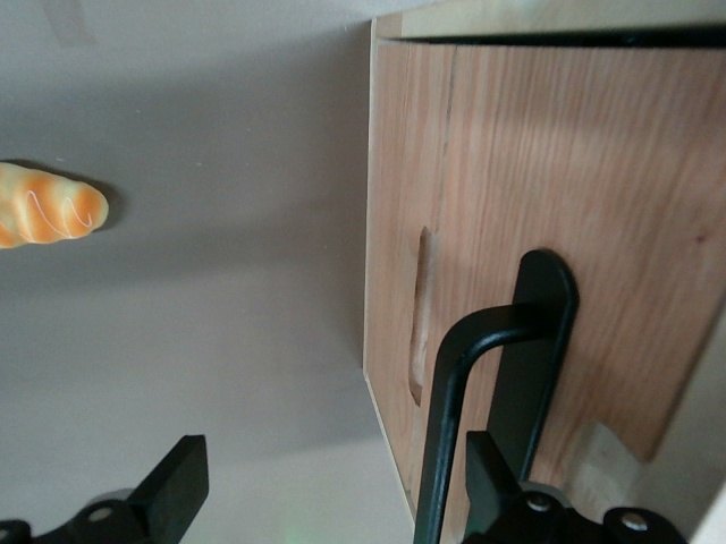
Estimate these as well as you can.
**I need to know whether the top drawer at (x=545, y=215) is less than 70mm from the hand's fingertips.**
no

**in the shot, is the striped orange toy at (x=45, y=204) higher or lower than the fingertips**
The striped orange toy at (x=45, y=204) is higher in the shot.

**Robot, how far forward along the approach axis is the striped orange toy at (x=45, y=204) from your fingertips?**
Still 164mm.

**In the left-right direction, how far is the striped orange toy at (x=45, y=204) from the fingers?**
Just about 215mm to the left.

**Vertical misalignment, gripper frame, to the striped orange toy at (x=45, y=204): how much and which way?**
Around 79mm up, I think.

